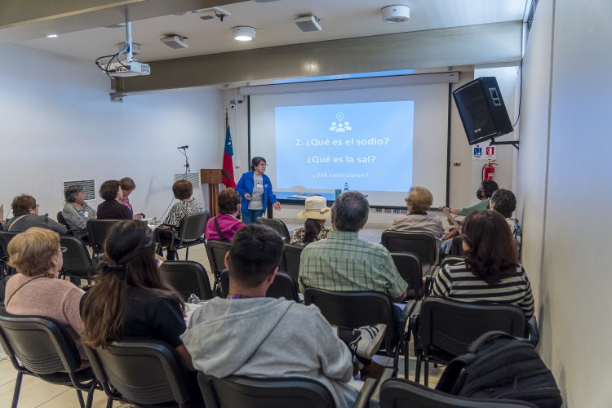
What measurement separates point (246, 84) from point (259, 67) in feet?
1.35

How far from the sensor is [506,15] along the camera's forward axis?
5.06 meters

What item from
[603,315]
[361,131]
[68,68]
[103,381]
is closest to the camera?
[603,315]

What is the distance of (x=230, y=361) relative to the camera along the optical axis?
1.33 metres

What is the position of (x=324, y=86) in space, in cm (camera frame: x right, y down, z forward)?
(37, -236, 916)

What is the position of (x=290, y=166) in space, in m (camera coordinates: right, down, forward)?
(-0.34, -0.82, 9.76)

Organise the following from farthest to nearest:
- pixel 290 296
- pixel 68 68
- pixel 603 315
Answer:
pixel 68 68 → pixel 290 296 → pixel 603 315

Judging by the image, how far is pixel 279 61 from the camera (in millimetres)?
6418

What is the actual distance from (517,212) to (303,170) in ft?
16.5

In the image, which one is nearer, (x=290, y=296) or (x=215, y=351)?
(x=215, y=351)

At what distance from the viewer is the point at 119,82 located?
7680mm

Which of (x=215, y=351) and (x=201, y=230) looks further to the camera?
(x=201, y=230)

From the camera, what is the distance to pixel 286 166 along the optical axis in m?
9.80

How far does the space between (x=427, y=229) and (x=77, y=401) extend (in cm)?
297

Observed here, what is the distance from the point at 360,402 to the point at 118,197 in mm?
4688

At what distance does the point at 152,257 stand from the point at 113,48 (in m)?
5.63

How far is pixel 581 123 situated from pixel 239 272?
143cm

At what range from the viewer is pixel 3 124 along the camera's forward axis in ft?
20.1

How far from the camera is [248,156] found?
1016 cm

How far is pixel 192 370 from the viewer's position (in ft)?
5.86

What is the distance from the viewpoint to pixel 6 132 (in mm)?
6176

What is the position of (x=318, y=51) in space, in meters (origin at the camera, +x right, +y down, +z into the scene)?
(0.17, -2.08, 6.18)

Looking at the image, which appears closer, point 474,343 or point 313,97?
point 474,343
